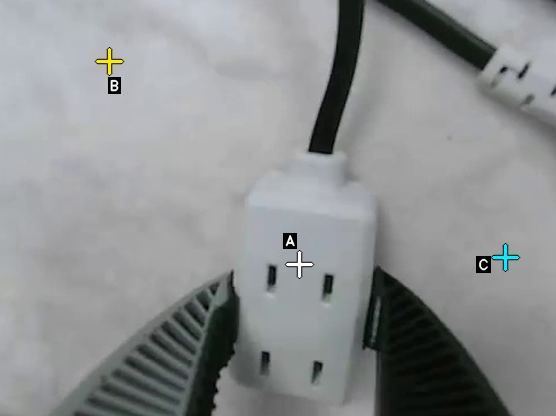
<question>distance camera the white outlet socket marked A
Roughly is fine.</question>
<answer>108 mm.</answer>
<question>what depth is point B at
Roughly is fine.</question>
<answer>122 mm.</answer>
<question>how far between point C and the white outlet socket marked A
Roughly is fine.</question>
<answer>53 mm.</answer>
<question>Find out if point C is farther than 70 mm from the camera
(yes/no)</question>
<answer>Yes.</answer>
